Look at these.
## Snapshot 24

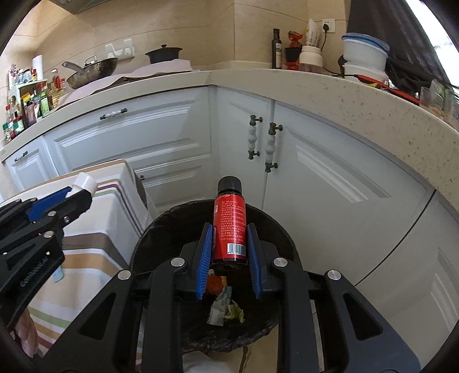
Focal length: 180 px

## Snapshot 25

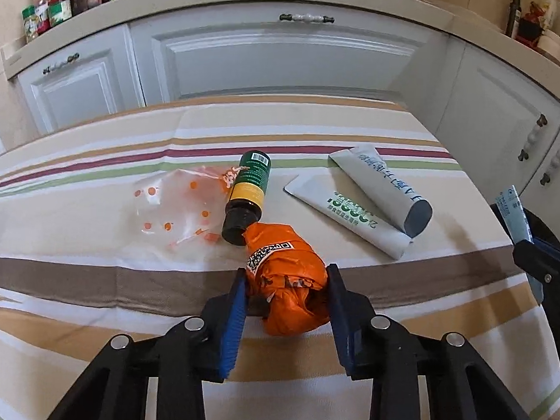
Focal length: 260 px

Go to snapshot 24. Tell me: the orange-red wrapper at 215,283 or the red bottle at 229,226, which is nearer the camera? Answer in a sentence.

Weighing the orange-red wrapper at 215,283 against the red bottle at 229,226 for camera distance, the nearer is the red bottle.

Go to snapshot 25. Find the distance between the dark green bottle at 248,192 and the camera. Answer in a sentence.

From where the picture was taken, the dark green bottle at 248,192 is about 6.1in away.

